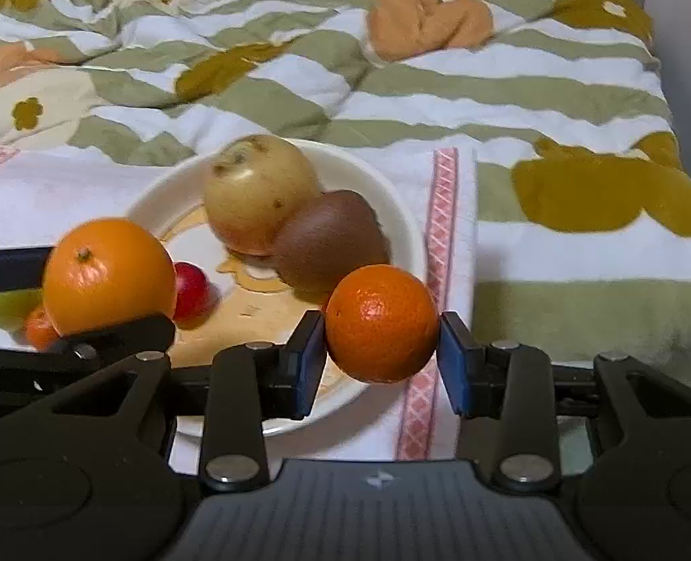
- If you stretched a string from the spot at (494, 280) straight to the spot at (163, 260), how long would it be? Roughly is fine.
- Somewhere around 324 mm.
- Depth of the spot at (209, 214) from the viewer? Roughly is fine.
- Close to 290 mm.
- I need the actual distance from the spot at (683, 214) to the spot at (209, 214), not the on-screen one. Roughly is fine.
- About 410 mm apart.
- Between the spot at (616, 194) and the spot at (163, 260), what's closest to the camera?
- The spot at (163, 260) sits closer.
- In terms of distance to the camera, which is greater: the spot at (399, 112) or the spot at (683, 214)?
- Probably the spot at (399, 112).
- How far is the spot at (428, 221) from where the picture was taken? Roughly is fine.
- Around 325 mm.
